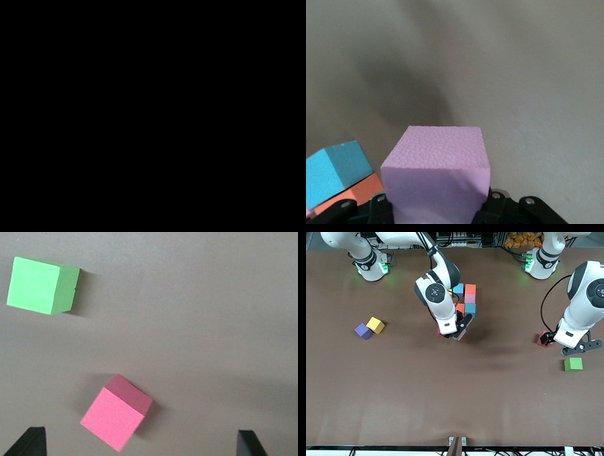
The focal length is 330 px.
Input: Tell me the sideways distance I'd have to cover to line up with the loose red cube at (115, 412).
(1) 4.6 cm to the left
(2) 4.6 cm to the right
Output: (1) 4.6 cm to the left
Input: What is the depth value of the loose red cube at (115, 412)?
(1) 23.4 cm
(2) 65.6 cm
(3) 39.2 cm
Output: (3) 39.2 cm
